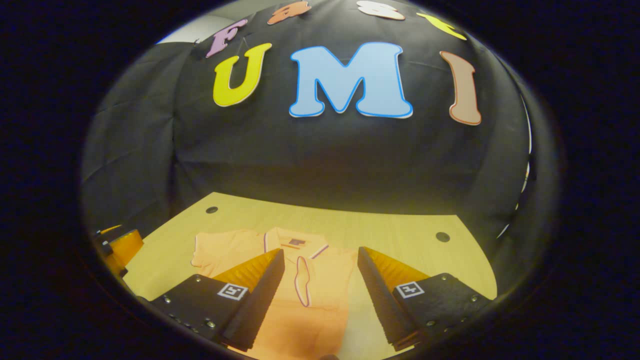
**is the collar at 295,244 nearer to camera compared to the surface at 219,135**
Yes.

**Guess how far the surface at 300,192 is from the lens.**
22.1 in.

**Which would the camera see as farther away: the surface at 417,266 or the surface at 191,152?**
The surface at 191,152.

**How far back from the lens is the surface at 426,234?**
15.7 in.

